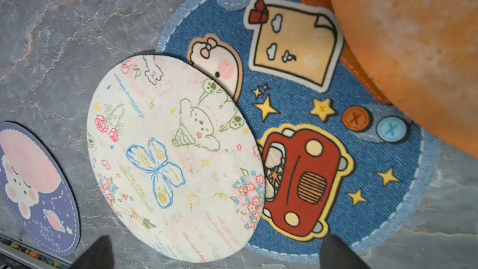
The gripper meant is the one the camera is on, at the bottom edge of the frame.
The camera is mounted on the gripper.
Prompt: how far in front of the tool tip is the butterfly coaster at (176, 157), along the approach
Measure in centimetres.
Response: Approximately 10.1 cm

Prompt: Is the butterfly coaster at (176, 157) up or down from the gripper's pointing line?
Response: Down

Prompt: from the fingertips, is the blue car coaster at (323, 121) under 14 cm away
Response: Yes

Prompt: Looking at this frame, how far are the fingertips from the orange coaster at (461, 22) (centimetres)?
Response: Approximately 13.3 cm

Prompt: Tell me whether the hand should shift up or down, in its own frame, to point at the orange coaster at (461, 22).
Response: Up

